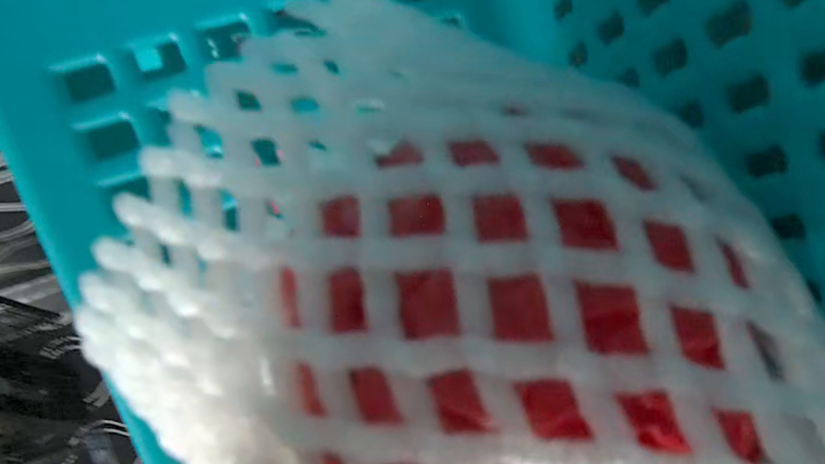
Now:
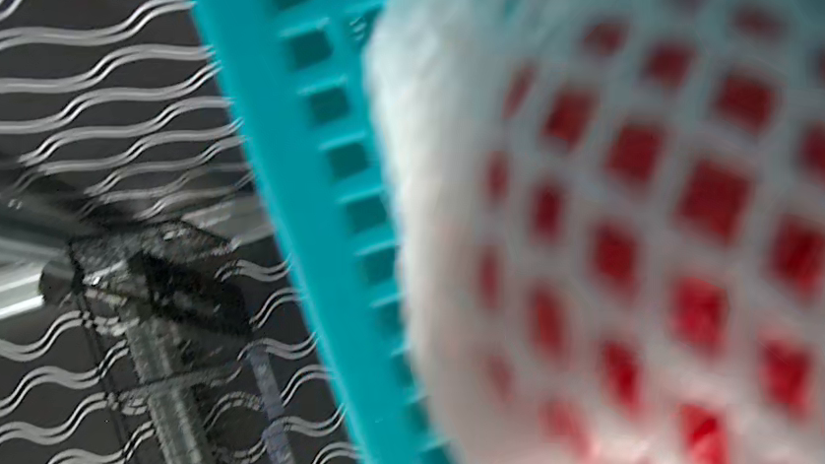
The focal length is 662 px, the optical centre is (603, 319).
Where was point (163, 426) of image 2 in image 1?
out of view
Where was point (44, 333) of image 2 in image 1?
out of view
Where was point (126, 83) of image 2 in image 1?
out of view
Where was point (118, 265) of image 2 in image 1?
out of view
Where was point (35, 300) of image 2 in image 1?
out of view
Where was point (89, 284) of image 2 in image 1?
out of view
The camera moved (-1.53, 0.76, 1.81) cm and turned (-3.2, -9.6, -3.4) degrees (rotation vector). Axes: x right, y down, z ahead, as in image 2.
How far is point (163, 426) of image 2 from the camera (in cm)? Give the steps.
Match in image 1: out of view, so can't triangulate
Depth ≈ 65.5 cm
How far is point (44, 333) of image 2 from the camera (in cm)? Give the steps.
Match in image 1: out of view, so can't triangulate
Depth ≈ 65.5 cm
